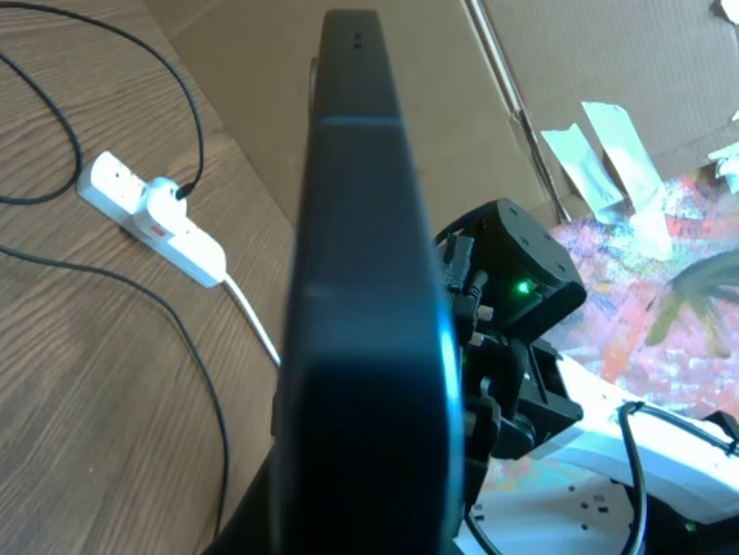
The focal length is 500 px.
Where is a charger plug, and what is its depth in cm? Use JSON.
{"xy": [140, 205], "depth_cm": 53.7}
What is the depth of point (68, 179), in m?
0.508
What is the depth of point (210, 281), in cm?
63.1
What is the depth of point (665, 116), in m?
0.756
